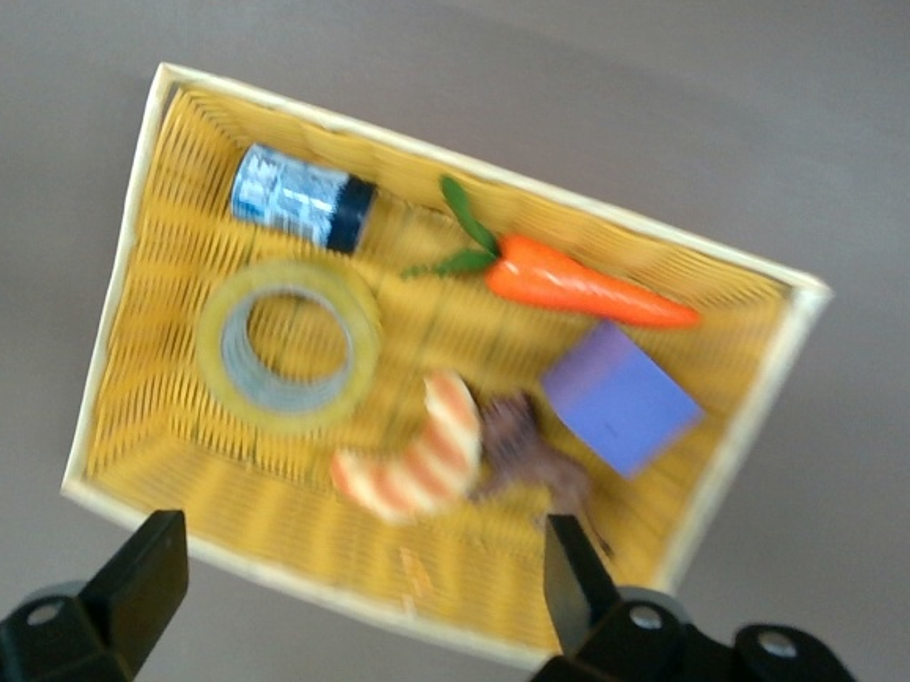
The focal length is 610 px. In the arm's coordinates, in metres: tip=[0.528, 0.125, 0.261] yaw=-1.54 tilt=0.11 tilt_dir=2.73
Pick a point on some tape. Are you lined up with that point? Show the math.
Tape: at (279, 405)
Where the gripper would land: (409, 313)
Gap right in the picture ≈ -0.083 m
Gap up in the picture ≈ -0.051 m
Picture right, in the arm's axes = (cos(yaw), sin(yaw)) = (cos(-1.54), sin(-1.54)) = (0.031, -1.000)
Picture up, in the arm's axes = (-sin(yaw), cos(yaw)) = (1.000, 0.031)
Move = gap right * picture right + gap up * picture up = -0.083 * (0.031, -1.000) + (-0.051) * (1.000, 0.031) = (-0.054, 0.081) m
New position = tip + move = (0.528, 0.125) + (-0.054, 0.081) = (0.474, 0.206) m
Length of the move = sqrt((-0.054)^2 + 0.081^2) = 0.097 m
Lined up (within 0.02 m)? 0.097 >= 0.02, so no
